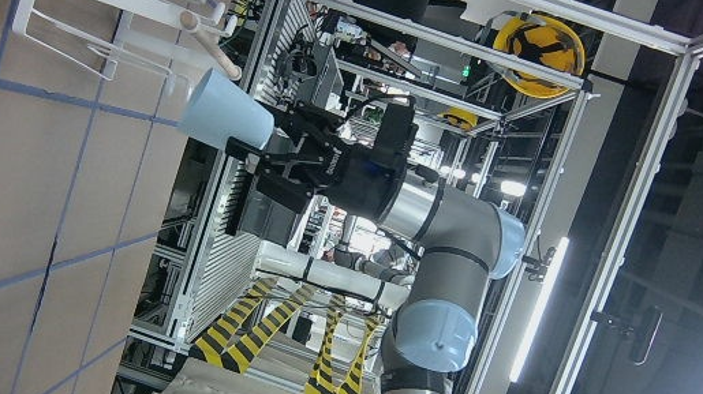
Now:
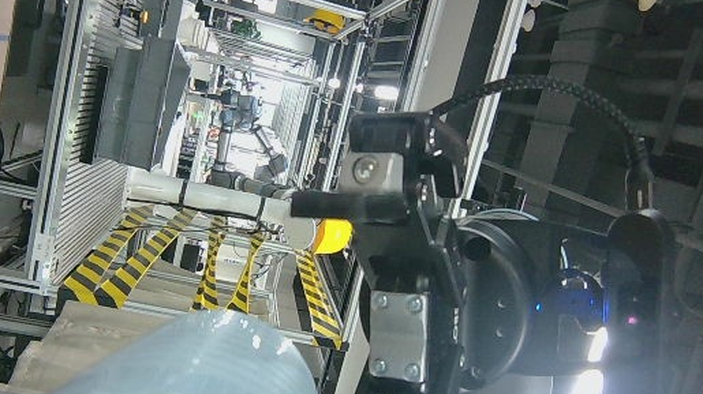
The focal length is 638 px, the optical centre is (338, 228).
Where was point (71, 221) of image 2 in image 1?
[209, 286]
